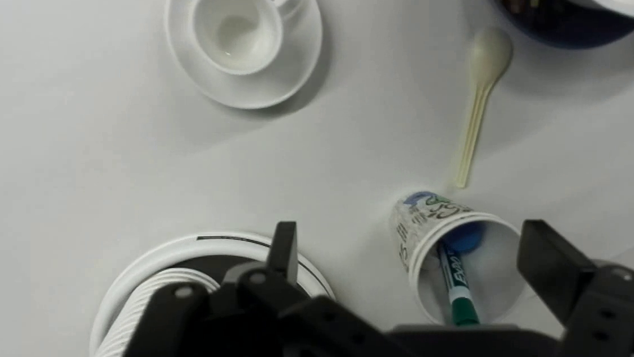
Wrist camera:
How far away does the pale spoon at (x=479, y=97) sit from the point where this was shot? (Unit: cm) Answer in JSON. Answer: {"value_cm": 37.2}
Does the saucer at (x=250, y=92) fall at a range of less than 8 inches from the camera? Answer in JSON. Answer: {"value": false}
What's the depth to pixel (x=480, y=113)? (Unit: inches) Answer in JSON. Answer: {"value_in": 14.8}
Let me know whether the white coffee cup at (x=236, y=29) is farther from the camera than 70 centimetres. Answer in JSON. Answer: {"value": false}
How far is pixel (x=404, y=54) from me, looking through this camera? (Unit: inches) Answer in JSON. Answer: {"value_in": 14.1}
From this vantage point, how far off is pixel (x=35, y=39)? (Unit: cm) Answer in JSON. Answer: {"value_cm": 33.2}
